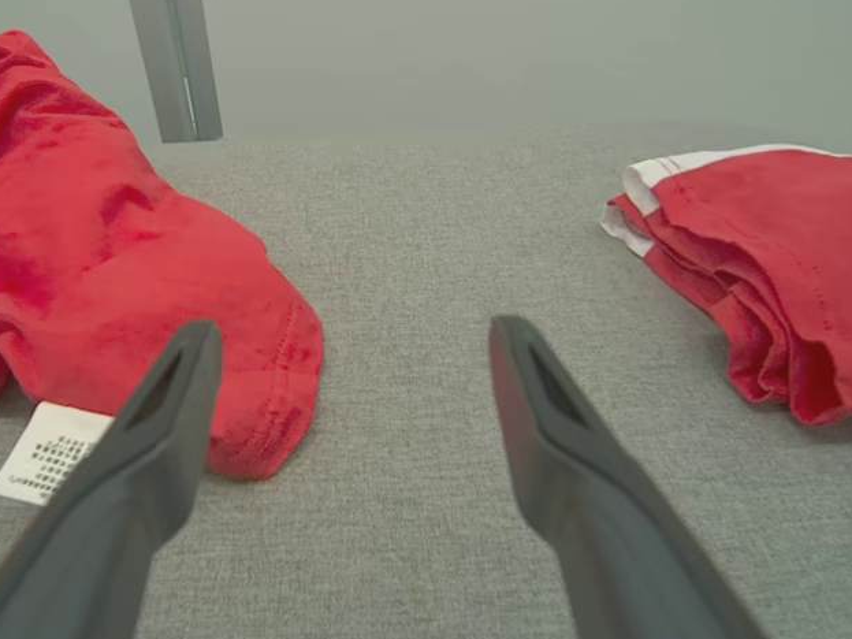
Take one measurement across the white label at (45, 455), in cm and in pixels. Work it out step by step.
Physical size ≈ 3.0 cm
Opposite edges: (17, 499), (77, 409)
Size in the image = √((77 − 17)² + (499 − 409)²) = 108 px
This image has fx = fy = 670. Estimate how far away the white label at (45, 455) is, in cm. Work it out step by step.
Depth = focal length × physical size ÷ size in the image = 670 × 3.0 ÷ 108 = 18.6 cm
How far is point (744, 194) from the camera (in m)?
0.28
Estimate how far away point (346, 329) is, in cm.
27.2
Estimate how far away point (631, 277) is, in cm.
29.5
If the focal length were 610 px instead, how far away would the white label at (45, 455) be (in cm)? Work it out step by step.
Depth = focal length × physical size ÷ size in the image = 610 × 3.0 ÷ 108 = 16.9 cm
